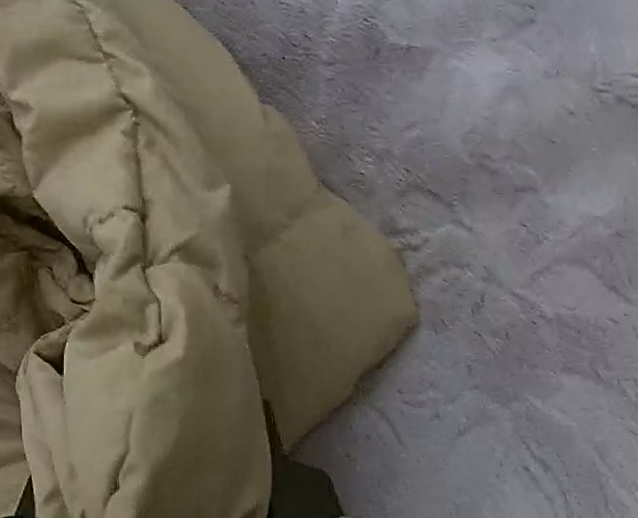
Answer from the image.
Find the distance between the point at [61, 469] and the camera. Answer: About 7.3 cm from the camera.
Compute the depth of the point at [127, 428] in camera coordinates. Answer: Depth: 7.2 cm.
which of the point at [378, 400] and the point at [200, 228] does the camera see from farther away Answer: The point at [378, 400] is deeper.
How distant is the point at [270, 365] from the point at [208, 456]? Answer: 3.5 cm
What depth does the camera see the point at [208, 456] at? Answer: Maybe 7.8 cm.
